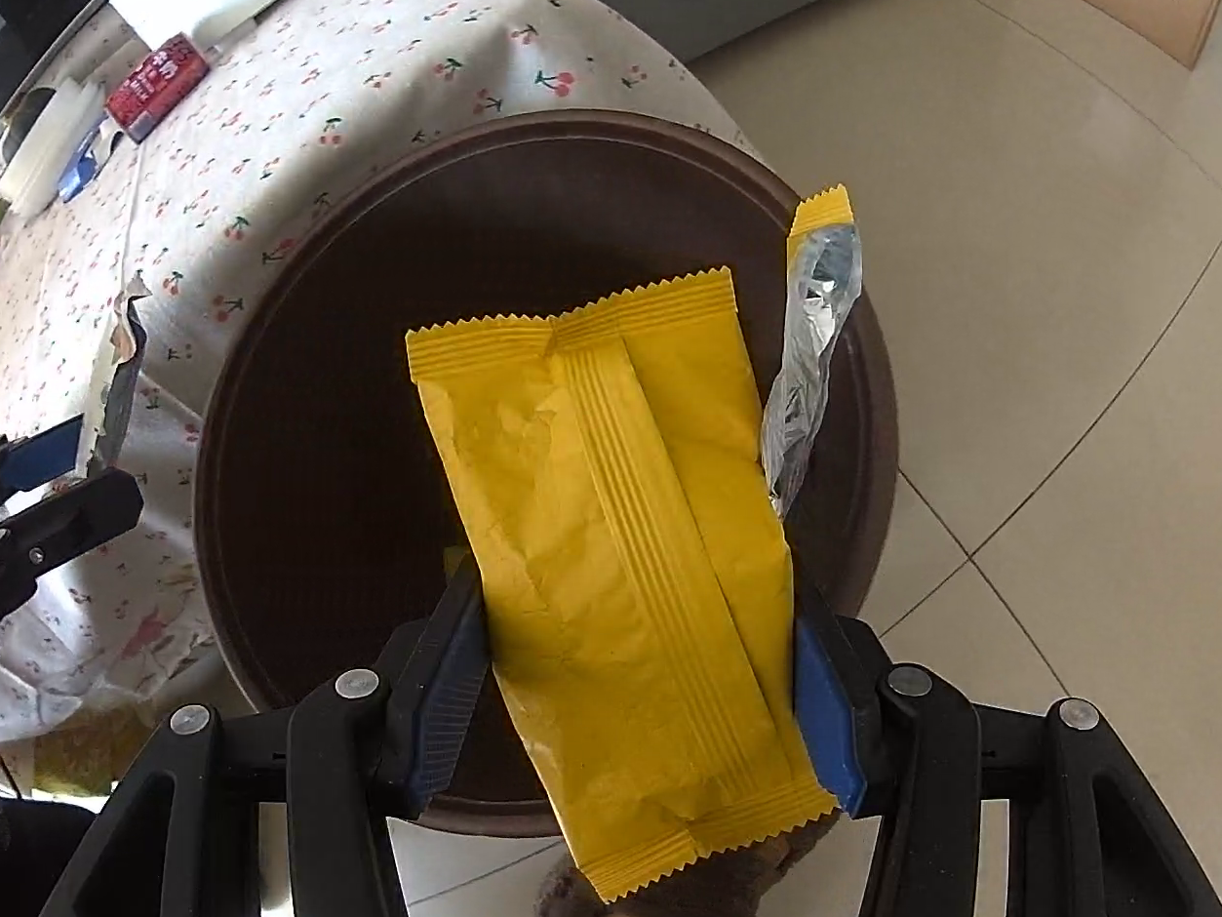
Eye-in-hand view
Question: Is it the brown bin or the yellow wrapper that's closer to the camera?
Answer: The yellow wrapper

Question: Find the true width of the yellow wrapper. In inches, please.
Answer: About 2.1 inches

